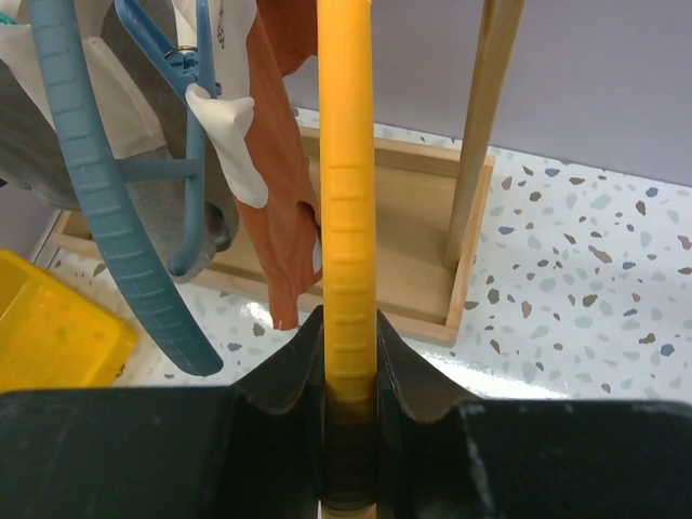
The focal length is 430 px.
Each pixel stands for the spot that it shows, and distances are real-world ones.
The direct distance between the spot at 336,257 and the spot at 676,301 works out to 56.1 cm.
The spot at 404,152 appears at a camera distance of 55.0 cm.
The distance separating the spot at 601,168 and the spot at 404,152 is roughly 26.0 cm.
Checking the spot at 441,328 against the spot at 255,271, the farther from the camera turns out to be the spot at 255,271.
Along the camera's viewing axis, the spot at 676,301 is 49.4 cm out.
